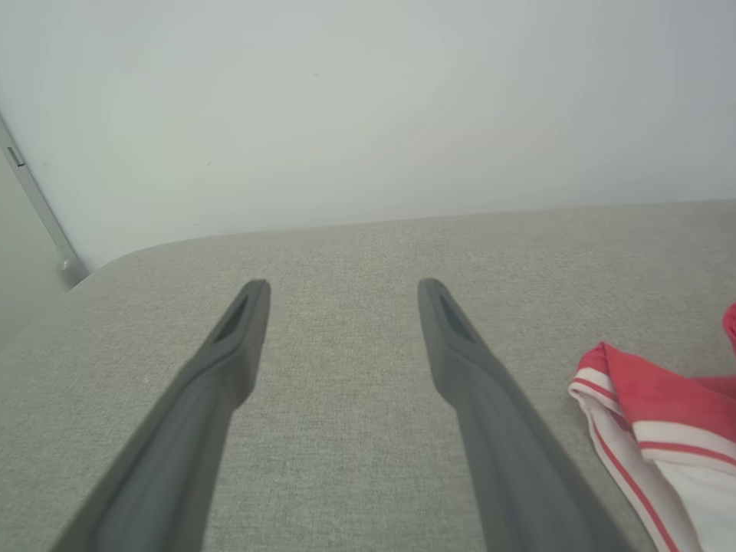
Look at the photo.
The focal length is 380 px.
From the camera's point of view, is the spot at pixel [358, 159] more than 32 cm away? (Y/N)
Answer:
Y
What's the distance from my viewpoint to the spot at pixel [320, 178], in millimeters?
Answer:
~640 mm
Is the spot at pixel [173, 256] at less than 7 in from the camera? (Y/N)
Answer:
N
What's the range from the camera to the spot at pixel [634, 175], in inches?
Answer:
~24.2 in
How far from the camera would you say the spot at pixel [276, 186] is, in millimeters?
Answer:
~655 mm
